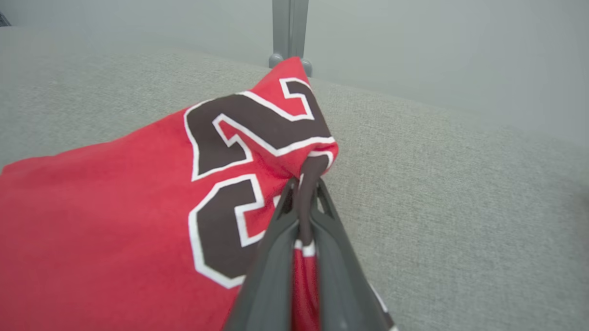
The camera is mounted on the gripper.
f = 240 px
Query: Range to the spot at <458, 263>? Roughly is fine.
Result: about 6 inches
Query: From this vantage point, how far off is the spot at <527, 7>? Roughly is fine.
Result: about 15 inches
Query: What's the z-distance of the grey metal post at <288, 25> from the camera? Roughly is fine.
Result: about 21 inches
